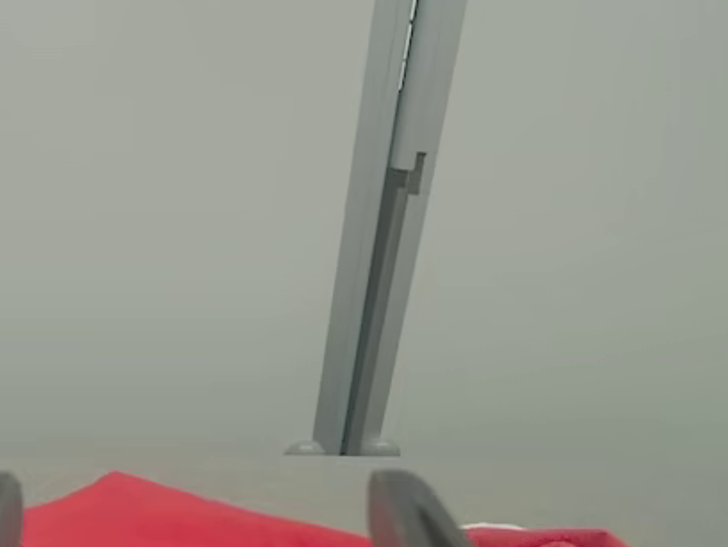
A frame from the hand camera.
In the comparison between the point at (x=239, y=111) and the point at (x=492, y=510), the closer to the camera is the point at (x=492, y=510).
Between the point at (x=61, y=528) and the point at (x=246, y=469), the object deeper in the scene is the point at (x=246, y=469).
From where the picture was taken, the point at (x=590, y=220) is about 32 in away.
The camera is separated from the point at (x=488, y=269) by 32 in.
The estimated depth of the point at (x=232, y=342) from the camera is 30 in.
